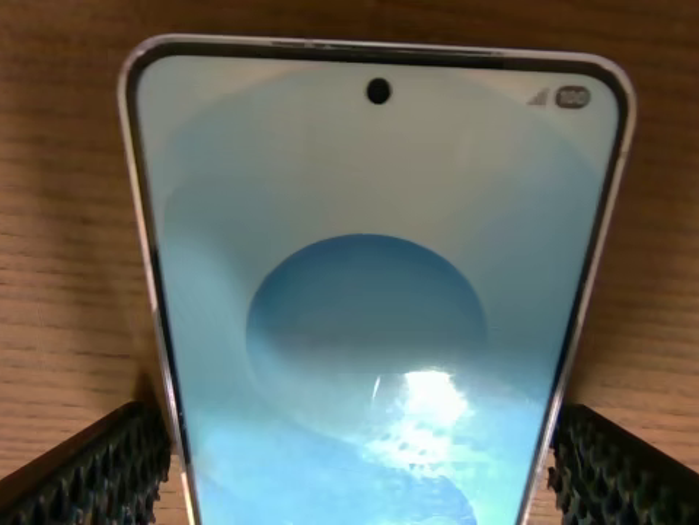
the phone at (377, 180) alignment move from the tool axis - Right 0.003 m / up 0.052 m.
